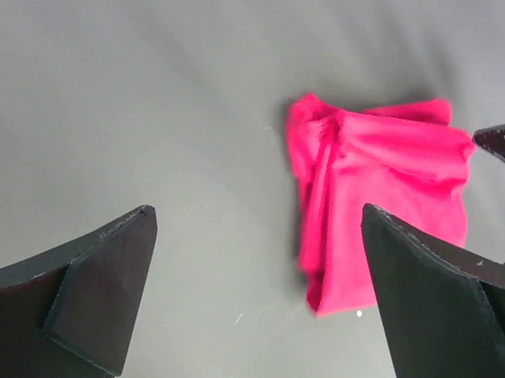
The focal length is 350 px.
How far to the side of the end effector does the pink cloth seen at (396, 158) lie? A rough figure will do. 13 centimeters right.
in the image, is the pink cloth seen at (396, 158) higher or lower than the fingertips Higher.
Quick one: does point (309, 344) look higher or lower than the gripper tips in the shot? Lower.
